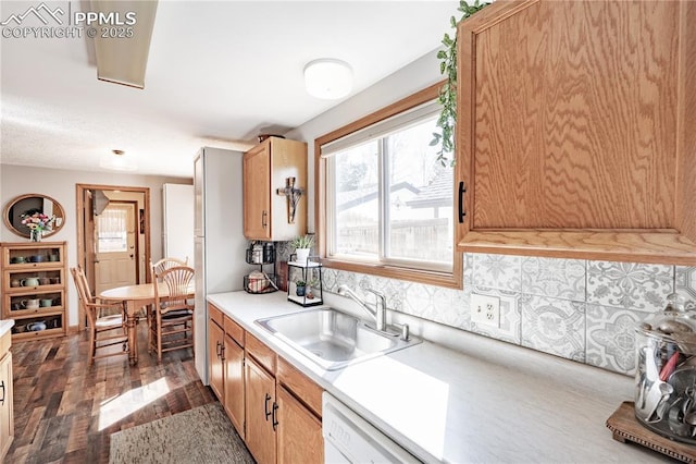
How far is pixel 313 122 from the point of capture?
2.49 meters

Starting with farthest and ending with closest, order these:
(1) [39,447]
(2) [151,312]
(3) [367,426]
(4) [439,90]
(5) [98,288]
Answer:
(5) [98,288] > (2) [151,312] > (1) [39,447] > (4) [439,90] > (3) [367,426]

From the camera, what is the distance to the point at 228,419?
2.30m

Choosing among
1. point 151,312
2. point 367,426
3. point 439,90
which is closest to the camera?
point 367,426

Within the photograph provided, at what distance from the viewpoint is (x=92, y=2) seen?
1.14 metres

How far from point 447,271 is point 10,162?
5361 mm

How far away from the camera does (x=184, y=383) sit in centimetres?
286

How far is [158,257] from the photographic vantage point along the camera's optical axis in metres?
5.18

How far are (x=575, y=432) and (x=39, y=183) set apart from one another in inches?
232

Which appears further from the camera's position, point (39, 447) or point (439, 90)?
point (39, 447)

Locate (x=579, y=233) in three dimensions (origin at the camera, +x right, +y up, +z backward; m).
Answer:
(0.53, 0.00, -0.75)

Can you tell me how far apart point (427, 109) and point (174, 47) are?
1.23 m

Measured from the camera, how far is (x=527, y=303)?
46.3 inches

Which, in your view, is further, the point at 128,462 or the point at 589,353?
the point at 128,462

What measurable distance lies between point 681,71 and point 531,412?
86 cm

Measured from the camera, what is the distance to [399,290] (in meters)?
1.68

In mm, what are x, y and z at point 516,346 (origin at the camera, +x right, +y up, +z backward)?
(616, -421, -1193)

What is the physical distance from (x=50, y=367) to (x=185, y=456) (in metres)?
2.36

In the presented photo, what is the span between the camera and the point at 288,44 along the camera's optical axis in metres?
1.51

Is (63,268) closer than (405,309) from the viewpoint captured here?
No

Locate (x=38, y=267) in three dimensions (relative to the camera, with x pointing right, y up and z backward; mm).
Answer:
(-3937, -450, -4141)

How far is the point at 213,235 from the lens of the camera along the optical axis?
2.73m

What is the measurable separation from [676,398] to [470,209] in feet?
2.04
